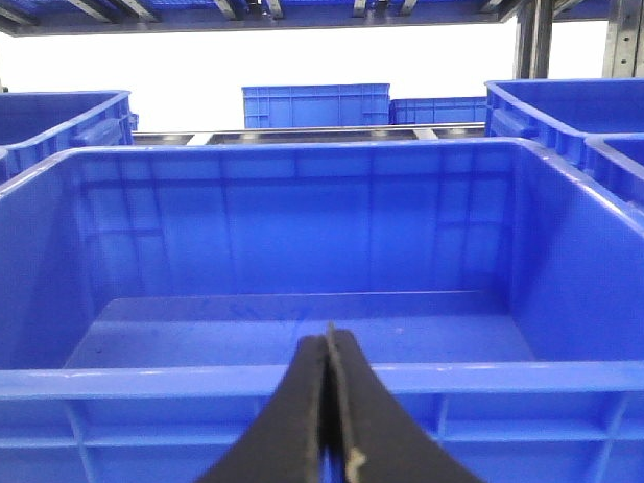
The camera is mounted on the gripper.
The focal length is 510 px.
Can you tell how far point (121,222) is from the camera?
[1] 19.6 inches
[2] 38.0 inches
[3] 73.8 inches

1

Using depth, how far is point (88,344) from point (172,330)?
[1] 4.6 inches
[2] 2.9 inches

2

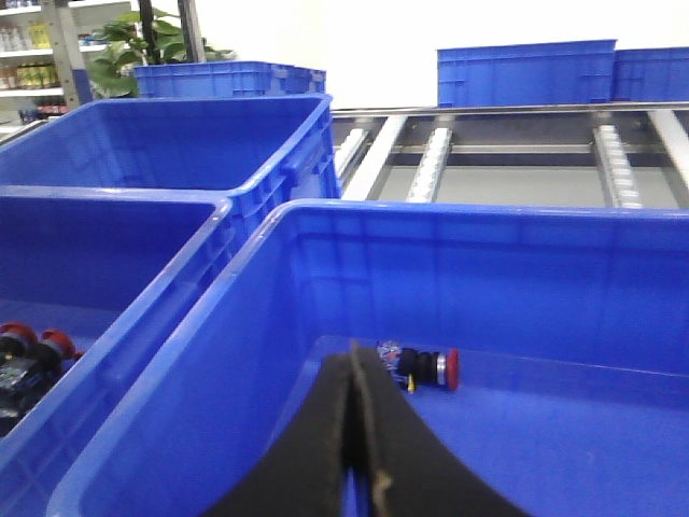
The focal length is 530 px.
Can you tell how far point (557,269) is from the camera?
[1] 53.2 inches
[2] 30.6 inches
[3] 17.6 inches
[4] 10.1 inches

3

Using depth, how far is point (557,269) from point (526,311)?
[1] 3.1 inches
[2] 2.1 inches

2

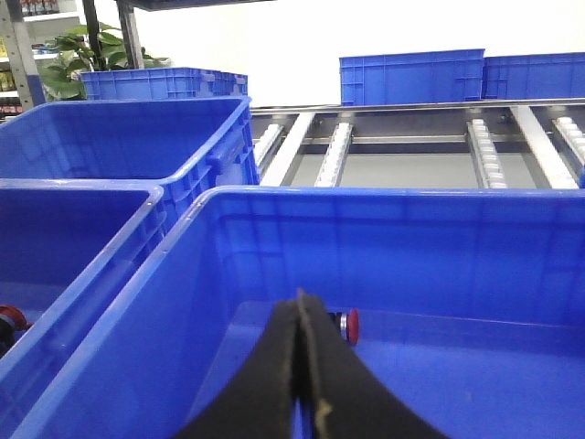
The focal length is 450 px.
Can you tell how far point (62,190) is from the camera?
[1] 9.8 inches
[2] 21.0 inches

2

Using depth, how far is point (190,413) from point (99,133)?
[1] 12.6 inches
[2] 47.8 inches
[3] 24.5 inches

3

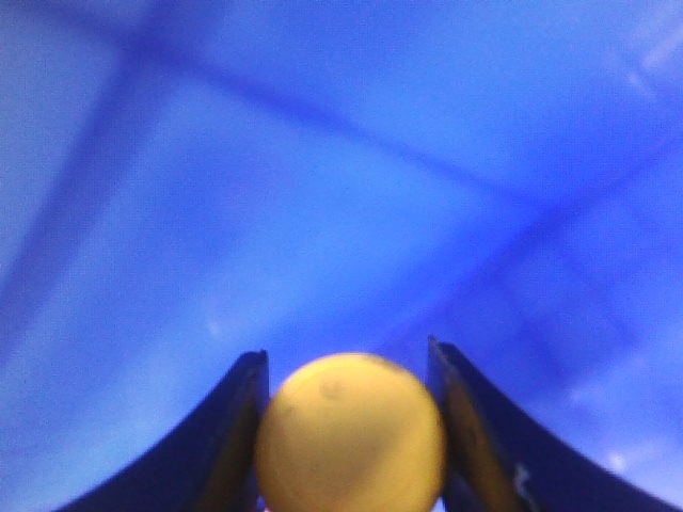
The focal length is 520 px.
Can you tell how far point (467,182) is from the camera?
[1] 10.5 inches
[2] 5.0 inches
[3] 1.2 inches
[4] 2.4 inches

2

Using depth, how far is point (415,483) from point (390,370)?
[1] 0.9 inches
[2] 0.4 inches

1

